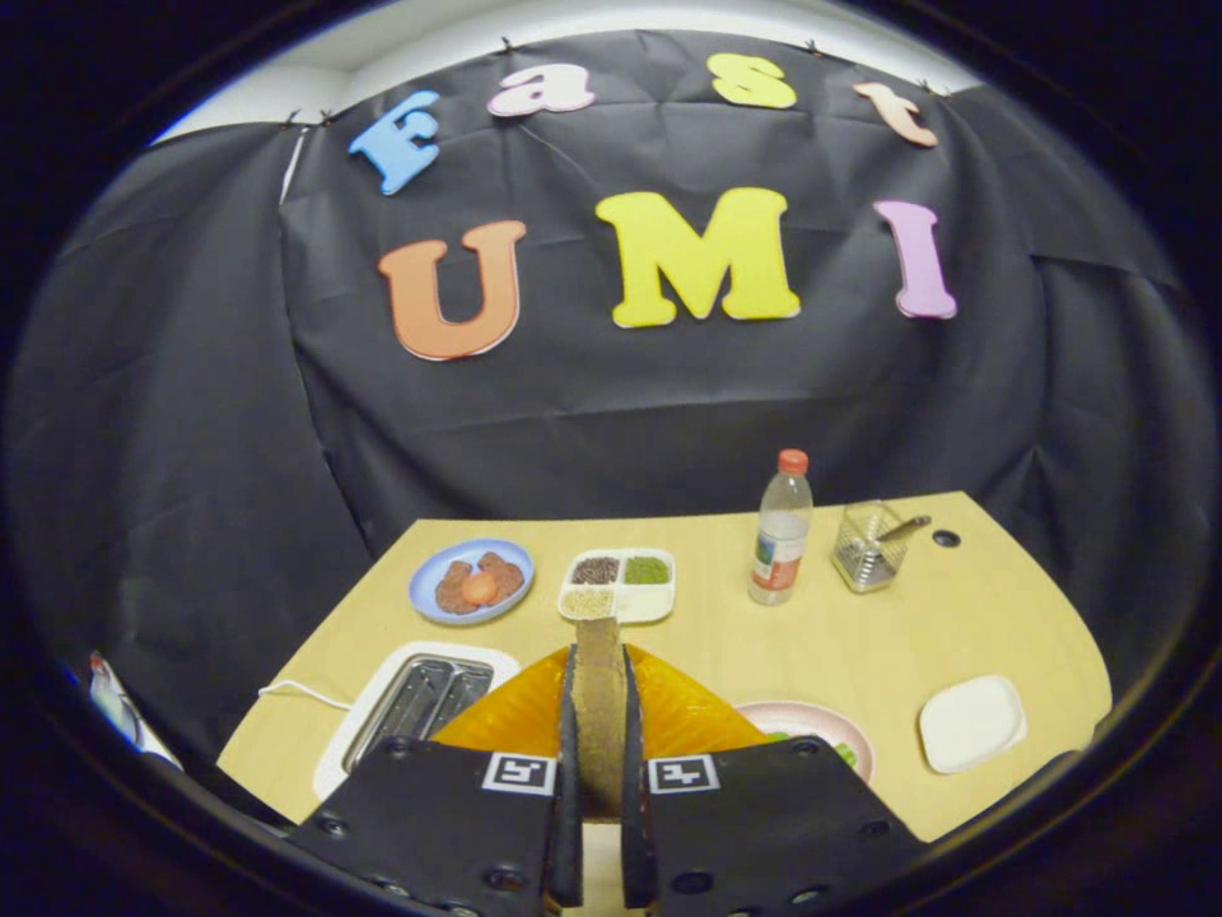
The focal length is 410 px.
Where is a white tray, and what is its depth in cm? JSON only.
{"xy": [640, 603], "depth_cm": 49.2}
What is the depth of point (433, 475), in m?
0.82
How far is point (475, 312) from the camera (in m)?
0.71
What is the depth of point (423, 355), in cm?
74.0
